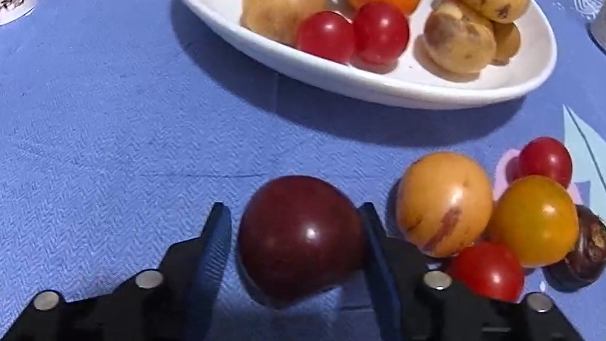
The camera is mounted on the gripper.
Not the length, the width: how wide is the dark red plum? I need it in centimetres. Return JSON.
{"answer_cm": 4.0}
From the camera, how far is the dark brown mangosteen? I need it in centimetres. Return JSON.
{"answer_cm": 10.7}
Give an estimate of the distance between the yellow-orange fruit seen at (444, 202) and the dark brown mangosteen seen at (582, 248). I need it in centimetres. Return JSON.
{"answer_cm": 7.7}
